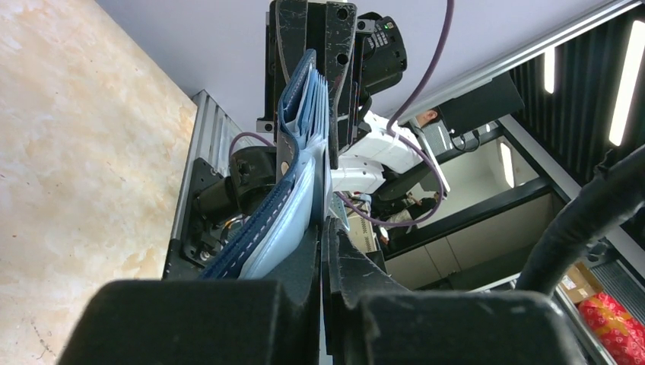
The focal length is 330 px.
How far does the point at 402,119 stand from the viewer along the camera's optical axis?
815mm

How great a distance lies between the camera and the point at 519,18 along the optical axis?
27.38 inches

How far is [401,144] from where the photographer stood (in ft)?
1.62

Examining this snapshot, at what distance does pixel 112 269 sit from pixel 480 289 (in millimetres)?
393

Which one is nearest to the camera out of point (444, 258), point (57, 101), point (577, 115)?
point (57, 101)

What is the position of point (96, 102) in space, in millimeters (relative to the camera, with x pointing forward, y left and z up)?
(416, 295, 103)

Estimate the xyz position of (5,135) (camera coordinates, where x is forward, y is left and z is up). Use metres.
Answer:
(0.298, 0.295, 0.043)

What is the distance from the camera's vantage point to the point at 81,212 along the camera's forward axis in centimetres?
33.2

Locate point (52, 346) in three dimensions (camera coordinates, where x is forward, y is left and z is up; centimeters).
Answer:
(26.0, 22.0, -13.1)

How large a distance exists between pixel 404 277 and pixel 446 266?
55.6cm

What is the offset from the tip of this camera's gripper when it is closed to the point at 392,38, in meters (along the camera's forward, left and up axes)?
(0.163, -0.061, 0.157)

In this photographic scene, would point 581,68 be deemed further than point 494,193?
No

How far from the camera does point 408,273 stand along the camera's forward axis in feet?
14.08

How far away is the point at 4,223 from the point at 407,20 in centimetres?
67.5

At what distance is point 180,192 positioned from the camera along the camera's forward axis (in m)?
0.49

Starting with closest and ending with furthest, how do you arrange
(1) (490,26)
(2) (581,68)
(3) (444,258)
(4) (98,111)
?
(4) (98,111) < (1) (490,26) < (2) (581,68) < (3) (444,258)

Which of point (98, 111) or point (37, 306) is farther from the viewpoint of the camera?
point (98, 111)

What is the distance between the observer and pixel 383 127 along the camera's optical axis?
1.528ft

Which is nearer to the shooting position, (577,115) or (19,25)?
(19,25)

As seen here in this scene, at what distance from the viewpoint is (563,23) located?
730 millimetres

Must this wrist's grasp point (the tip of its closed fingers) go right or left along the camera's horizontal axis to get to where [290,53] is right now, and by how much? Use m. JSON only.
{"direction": "left", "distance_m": 0.024}

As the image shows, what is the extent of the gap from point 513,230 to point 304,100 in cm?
467.6

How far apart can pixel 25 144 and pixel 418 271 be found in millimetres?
4398

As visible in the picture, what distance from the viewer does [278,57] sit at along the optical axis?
0.23 metres

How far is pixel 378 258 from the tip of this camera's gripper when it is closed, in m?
2.95

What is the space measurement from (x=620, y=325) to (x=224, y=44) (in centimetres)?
350.1

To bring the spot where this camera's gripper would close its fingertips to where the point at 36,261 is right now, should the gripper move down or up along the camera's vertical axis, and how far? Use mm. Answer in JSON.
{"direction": "down", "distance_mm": 48}
